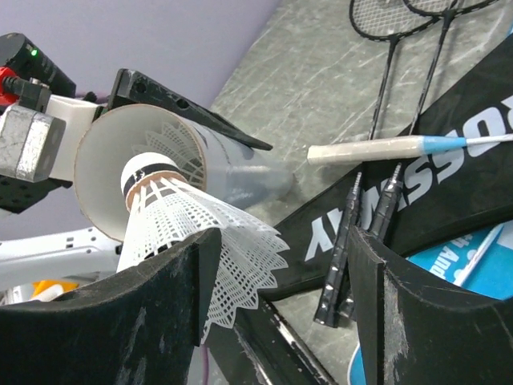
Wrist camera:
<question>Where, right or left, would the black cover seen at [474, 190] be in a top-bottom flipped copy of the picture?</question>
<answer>right</answer>
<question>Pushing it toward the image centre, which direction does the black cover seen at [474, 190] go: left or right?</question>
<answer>left</answer>
